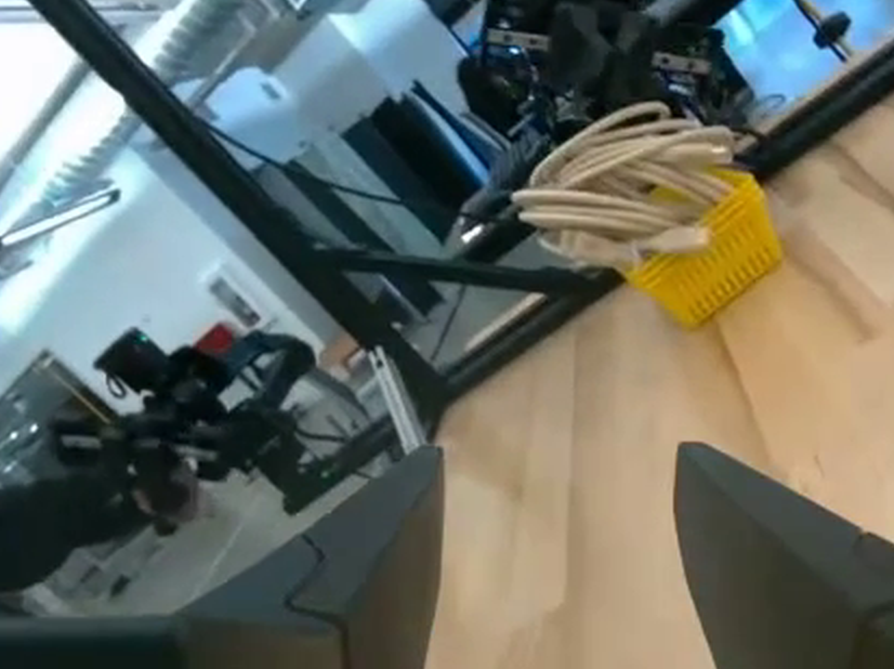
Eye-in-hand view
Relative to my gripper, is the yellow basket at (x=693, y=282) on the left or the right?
Right.
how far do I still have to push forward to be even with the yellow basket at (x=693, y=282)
41.5 centimetres.
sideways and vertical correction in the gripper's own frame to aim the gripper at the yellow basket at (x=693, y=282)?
Right: 13.5 centimetres, down: 8.0 centimetres.
